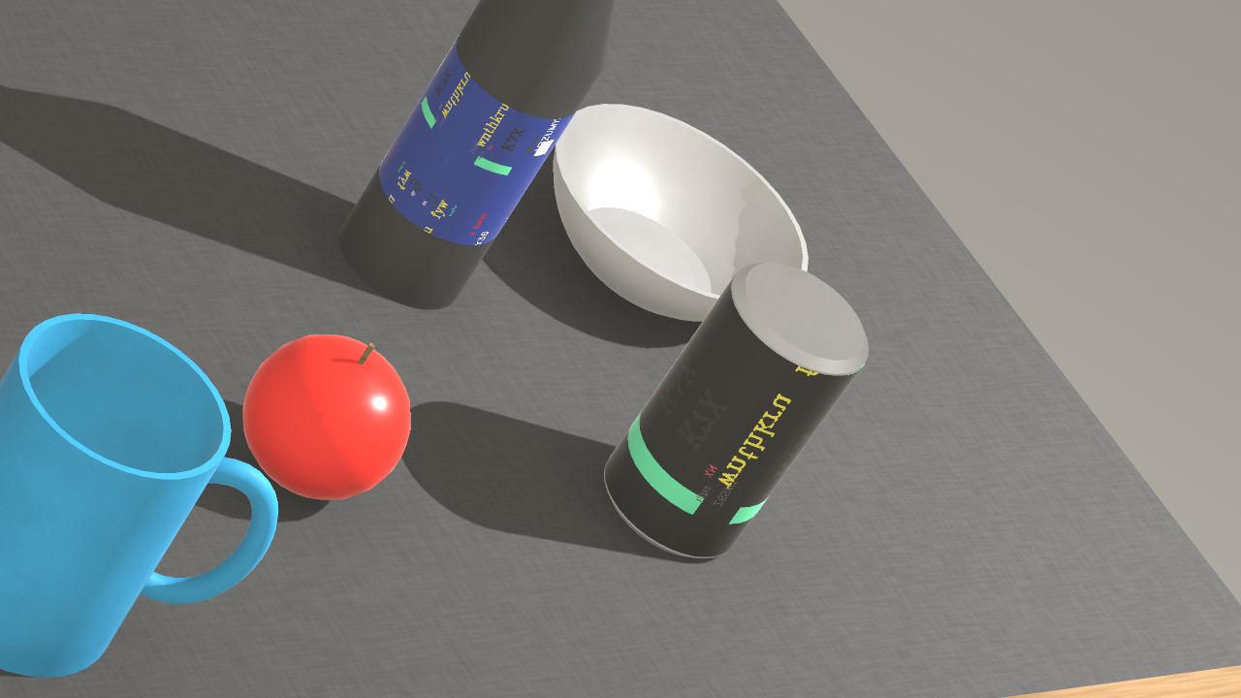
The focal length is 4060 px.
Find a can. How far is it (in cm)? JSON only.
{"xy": [735, 410], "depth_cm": 169.6}
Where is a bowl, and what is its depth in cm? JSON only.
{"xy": [666, 209], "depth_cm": 192.9}
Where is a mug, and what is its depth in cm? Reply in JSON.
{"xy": [99, 507], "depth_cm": 144.1}
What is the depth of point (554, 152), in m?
1.94
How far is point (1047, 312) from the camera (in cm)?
379.5
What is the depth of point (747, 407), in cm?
169.4
